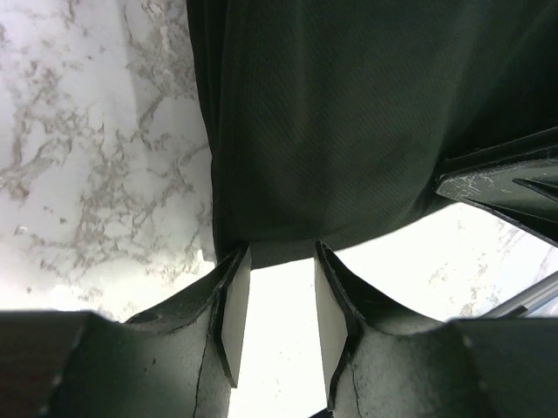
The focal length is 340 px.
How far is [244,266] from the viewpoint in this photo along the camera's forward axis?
13.0cm

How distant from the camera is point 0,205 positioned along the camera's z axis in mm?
106

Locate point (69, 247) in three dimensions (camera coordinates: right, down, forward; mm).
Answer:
(-79, 14, 124)

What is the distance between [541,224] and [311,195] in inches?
5.04

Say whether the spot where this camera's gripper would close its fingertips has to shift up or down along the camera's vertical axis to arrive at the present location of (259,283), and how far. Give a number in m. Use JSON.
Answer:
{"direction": "down", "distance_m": 0.022}

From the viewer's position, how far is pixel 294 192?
14.4cm

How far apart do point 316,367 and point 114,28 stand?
0.271 meters

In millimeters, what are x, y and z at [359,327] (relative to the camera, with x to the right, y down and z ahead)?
(15, 23, 67)

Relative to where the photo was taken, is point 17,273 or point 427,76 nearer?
point 17,273

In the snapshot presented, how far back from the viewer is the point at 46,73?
9.5cm

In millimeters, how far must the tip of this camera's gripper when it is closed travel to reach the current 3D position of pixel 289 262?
30

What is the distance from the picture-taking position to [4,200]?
0.106m

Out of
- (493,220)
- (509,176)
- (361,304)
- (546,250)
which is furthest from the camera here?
(546,250)

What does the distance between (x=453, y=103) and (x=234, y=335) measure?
150mm

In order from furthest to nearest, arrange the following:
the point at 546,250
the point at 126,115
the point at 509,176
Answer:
the point at 546,250 → the point at 509,176 → the point at 126,115

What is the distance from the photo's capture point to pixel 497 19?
0.511 ft

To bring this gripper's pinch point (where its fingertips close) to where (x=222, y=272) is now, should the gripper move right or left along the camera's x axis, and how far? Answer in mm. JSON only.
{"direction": "left", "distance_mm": 18}

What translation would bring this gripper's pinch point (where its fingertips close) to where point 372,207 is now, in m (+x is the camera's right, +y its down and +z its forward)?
(0.047, -0.020, 0.025)

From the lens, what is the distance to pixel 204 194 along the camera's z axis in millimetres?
141

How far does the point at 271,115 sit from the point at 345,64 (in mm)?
35

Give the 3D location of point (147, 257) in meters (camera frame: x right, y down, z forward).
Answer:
(-0.057, 0.020, 0.143)

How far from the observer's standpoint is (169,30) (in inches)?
4.09

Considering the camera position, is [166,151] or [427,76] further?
[427,76]

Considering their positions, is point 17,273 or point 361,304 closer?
point 361,304

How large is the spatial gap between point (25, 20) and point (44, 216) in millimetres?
59

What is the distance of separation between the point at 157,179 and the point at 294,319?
14.0cm

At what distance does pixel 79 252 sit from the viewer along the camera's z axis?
0.127 metres
